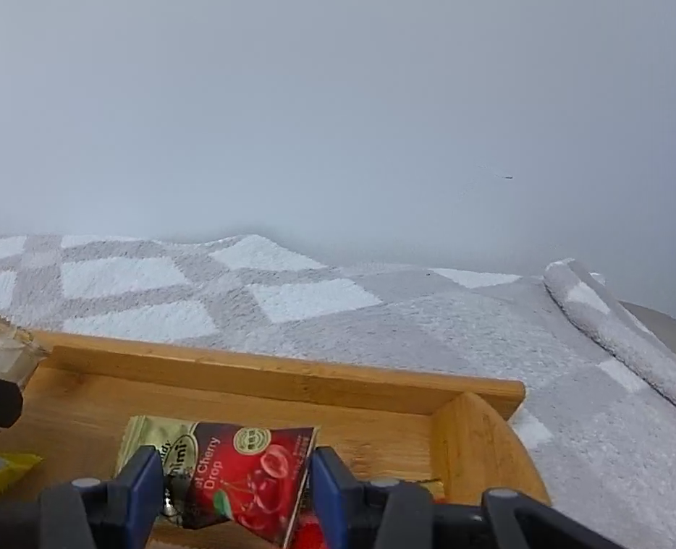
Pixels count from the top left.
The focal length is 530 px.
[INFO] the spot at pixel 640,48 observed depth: 15 in
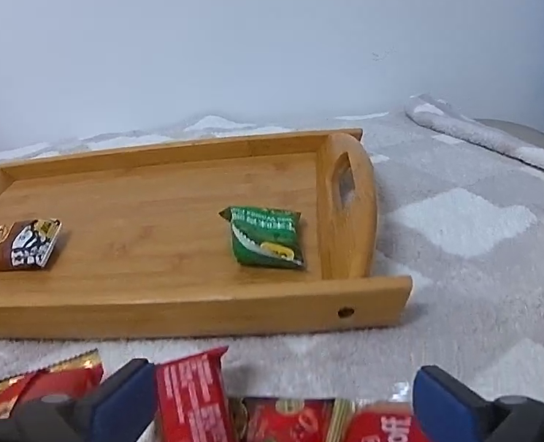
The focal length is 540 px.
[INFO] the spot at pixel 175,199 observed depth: 16 in
